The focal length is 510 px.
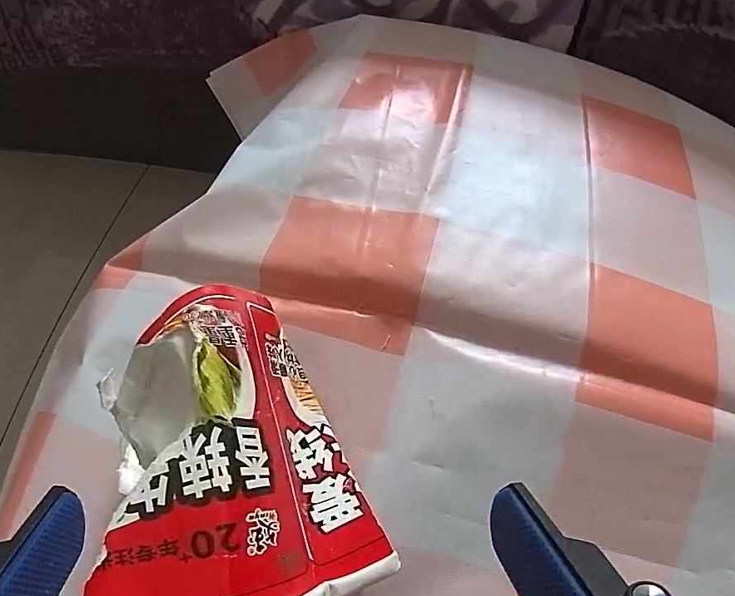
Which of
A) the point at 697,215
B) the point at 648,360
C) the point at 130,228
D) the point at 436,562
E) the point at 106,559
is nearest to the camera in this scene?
the point at 106,559

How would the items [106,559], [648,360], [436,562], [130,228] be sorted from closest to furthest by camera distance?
[106,559], [436,562], [648,360], [130,228]

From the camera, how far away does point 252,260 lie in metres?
0.181

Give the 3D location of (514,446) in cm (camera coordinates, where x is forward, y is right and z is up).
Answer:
(15.0, 4.6, -4.5)

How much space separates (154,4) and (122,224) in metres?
0.282

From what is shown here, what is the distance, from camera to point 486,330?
0.541 ft

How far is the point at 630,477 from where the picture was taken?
14.3cm

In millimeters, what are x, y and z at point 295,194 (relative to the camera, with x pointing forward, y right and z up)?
(196, -27, 40)

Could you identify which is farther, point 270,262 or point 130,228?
point 130,228

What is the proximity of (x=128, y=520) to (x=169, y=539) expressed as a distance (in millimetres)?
11

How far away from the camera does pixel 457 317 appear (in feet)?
0.549

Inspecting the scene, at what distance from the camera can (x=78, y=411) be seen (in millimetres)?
159

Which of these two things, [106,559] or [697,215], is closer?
[106,559]

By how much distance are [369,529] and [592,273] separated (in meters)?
0.118

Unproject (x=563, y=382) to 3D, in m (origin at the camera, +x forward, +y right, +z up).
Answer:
(0.156, 0.064, -0.026)

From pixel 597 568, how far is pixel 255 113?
0.344 metres

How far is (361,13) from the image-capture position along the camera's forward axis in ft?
0.965

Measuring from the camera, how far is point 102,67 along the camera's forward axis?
1.254 feet

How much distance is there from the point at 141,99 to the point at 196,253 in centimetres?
32.7

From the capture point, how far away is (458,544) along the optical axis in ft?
0.456

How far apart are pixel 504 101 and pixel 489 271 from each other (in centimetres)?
10.2

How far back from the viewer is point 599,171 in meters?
0.203

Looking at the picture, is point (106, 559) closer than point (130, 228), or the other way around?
point (106, 559)
